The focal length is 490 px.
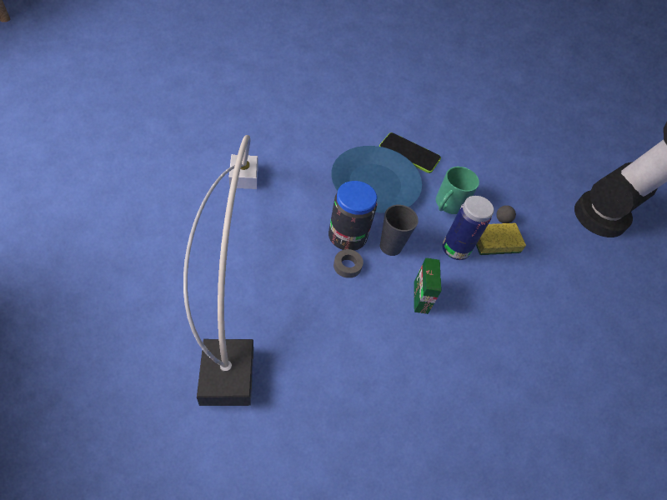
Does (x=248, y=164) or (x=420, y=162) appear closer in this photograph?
(x=248, y=164)

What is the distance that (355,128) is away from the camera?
1.287 meters

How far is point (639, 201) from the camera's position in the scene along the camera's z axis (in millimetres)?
1077

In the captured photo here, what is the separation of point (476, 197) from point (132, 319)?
2.318 feet

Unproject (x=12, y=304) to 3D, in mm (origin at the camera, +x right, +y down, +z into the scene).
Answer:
(-587, 100, 890)

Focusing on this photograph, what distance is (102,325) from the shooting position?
88.7cm

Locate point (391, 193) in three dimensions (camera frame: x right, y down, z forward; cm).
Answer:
(13.8, -13.4, 116.0)

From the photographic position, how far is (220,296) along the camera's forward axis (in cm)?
78.0

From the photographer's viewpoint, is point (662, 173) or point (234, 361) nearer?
point (234, 361)

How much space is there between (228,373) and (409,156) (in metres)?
0.718

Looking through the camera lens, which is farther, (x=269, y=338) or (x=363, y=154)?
(x=363, y=154)

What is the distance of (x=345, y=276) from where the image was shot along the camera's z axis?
39.61 inches

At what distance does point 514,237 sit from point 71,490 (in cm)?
95.8

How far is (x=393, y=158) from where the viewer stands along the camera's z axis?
1216mm

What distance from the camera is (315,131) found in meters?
1.263

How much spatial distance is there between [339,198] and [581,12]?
1497mm

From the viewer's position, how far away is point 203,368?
81.5 centimetres
